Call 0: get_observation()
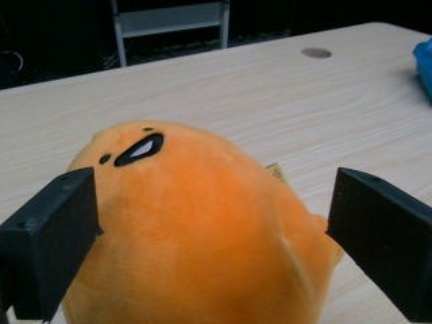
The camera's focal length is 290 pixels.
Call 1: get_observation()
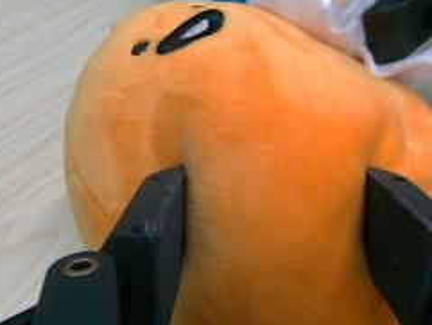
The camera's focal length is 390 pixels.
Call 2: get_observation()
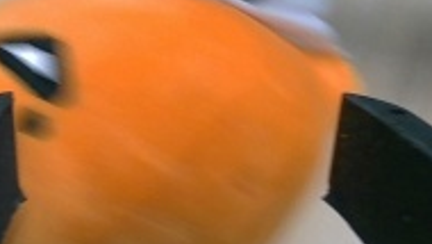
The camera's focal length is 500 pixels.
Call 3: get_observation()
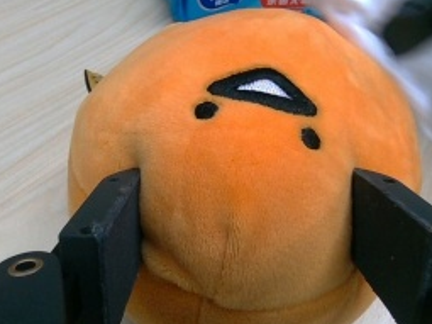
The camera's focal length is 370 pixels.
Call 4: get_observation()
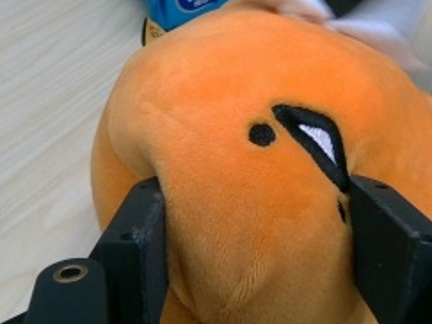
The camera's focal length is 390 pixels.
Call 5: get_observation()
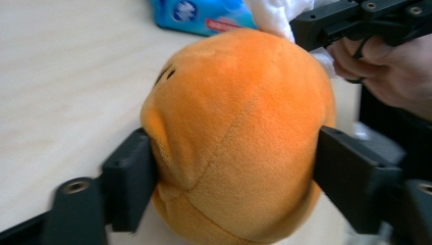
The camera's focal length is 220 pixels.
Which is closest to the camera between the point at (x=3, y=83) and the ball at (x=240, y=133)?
The ball at (x=240, y=133)
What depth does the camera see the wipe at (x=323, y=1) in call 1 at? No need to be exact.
13 cm
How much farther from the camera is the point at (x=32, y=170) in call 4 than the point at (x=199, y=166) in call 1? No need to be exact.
12 cm
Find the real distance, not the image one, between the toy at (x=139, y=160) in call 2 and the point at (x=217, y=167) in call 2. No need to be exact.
2 cm
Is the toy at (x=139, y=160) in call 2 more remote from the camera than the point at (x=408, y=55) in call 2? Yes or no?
No
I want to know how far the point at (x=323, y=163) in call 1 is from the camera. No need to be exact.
9 cm
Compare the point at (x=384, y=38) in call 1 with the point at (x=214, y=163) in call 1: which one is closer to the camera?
The point at (x=214, y=163) in call 1
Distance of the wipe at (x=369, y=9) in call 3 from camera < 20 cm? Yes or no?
Yes
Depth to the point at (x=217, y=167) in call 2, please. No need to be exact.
12 cm
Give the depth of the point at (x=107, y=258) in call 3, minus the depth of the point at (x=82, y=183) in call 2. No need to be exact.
-5 cm
